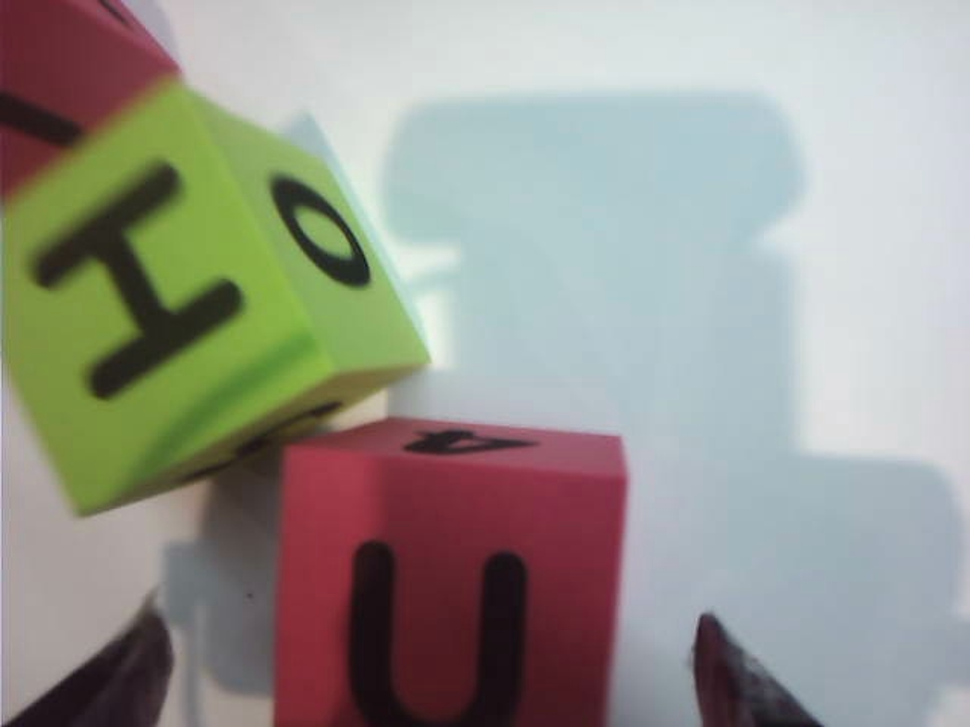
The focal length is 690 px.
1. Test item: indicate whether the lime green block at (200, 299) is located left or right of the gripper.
Left
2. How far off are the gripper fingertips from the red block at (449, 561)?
Around 1.0cm
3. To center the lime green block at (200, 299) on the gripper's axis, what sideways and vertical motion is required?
Left 3.5cm, up 3.6cm
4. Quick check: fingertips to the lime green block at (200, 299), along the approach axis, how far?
Around 3.0cm
